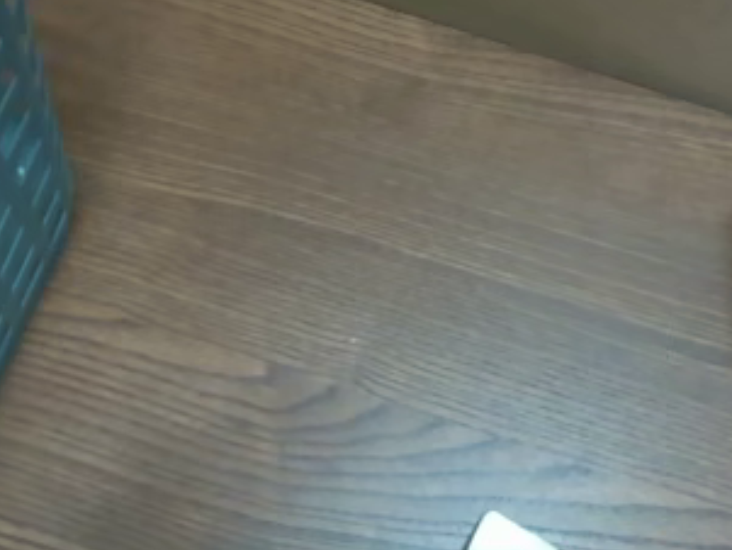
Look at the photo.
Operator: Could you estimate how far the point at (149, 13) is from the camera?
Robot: Around 51.4 cm.
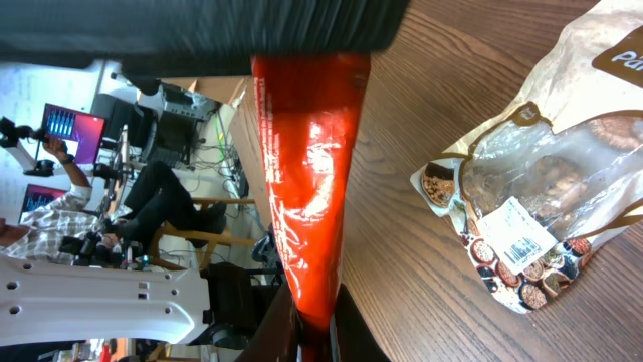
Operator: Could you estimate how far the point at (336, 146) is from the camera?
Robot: Around 6.2 cm.
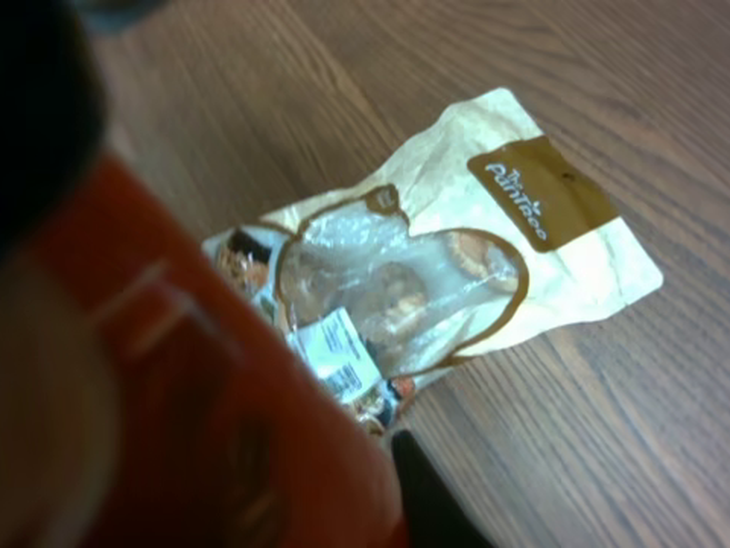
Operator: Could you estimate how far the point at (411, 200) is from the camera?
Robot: Around 29.4 cm.
